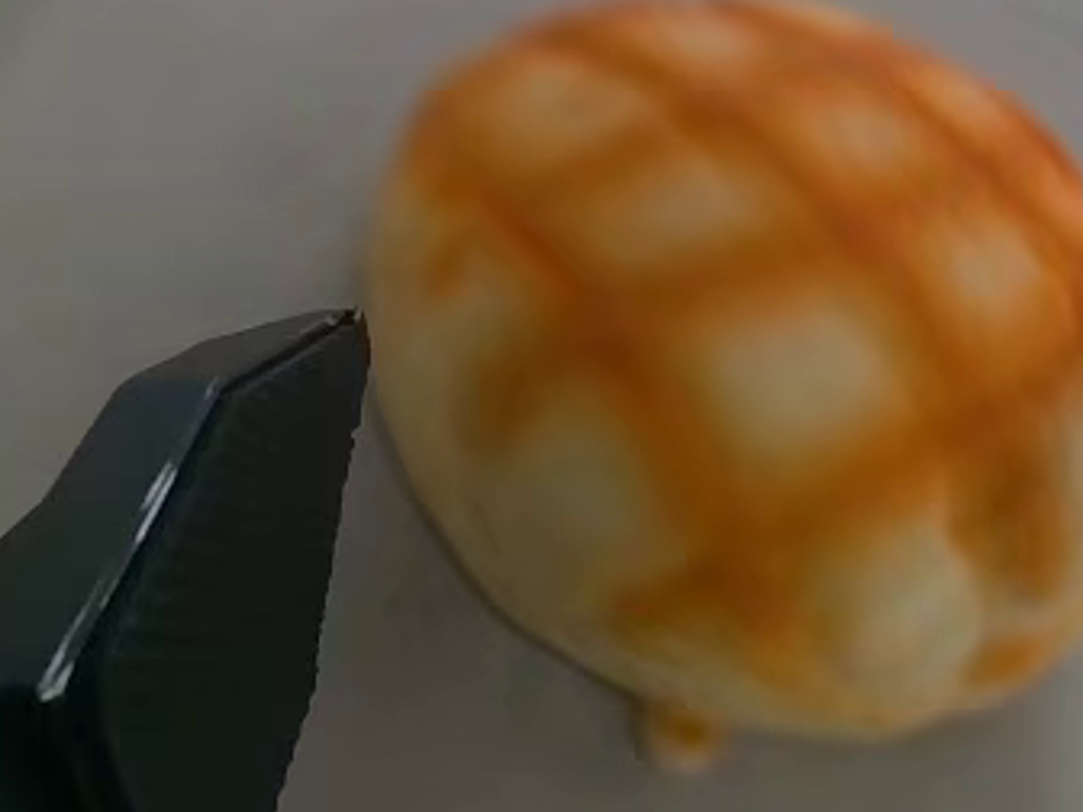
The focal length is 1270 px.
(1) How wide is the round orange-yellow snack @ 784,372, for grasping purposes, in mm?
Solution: Approximately 79 millimetres
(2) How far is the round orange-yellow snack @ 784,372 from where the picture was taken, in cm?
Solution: Approximately 11.3 centimetres
